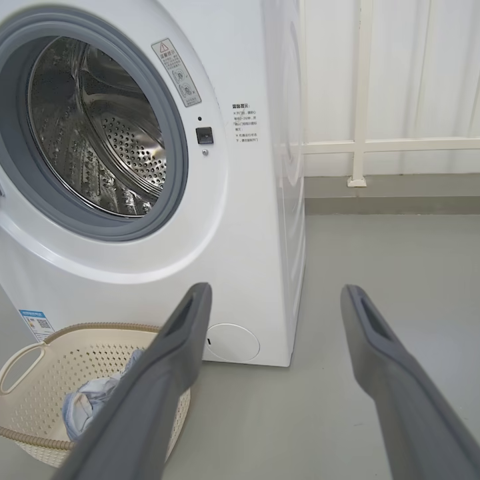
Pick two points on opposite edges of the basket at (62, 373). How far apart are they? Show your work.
Actual size: about 21.8 cm
Opposite edges: (13, 440), (100, 323)
Size in pixels = sqrt((100 - 13)^2 + (440 - 323)^2) = 146 px
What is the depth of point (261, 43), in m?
0.358
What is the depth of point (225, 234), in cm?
48.7
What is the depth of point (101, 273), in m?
0.590
